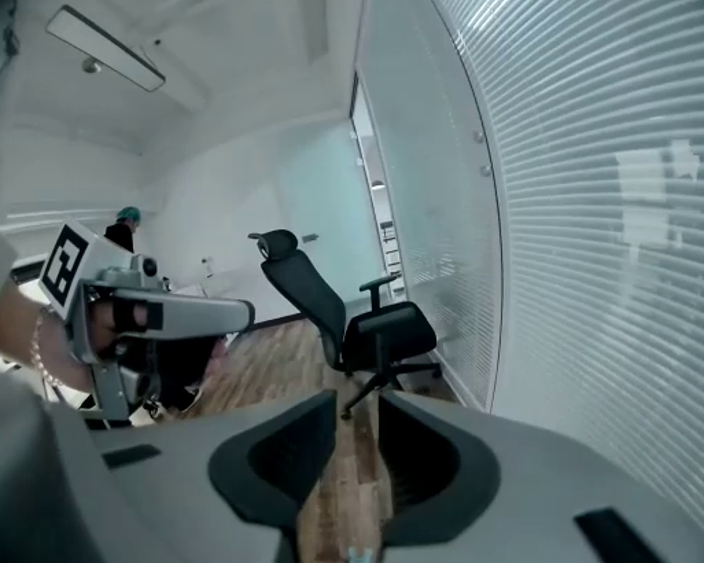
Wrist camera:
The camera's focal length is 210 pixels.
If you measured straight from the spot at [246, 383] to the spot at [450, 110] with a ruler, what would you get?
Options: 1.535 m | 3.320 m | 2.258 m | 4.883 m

2.258 m

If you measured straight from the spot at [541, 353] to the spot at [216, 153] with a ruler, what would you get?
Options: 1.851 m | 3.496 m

3.496 m

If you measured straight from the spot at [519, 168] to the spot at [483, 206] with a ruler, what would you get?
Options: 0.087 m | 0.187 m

0.187 m

